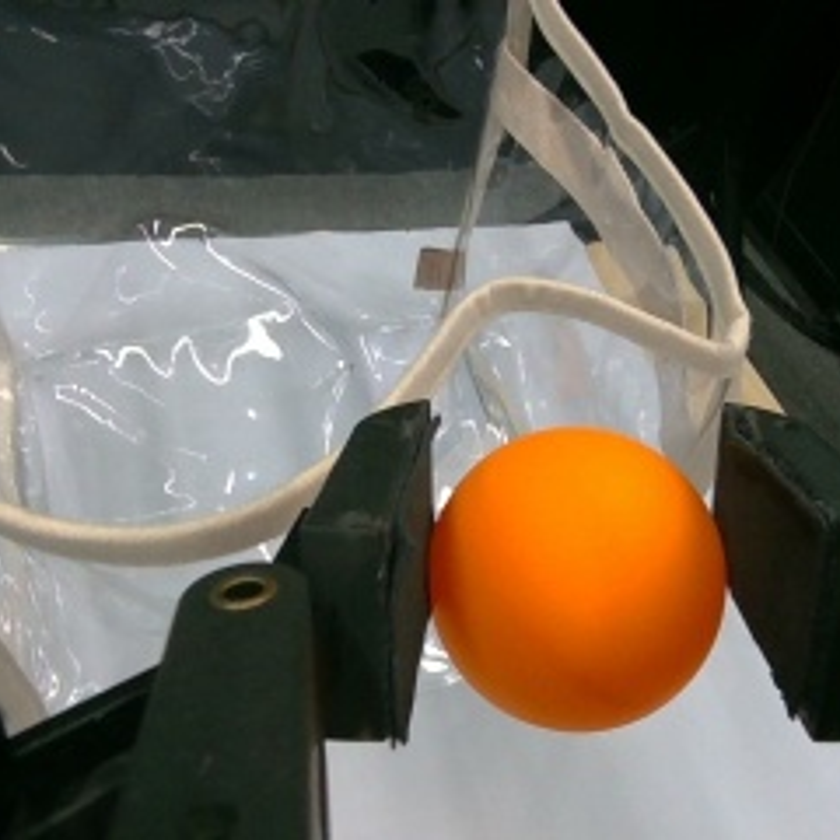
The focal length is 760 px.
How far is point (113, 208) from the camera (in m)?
0.375
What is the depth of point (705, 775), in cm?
32.9
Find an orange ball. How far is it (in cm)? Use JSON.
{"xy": [579, 561], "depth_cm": 8.5}
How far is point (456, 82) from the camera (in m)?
0.351
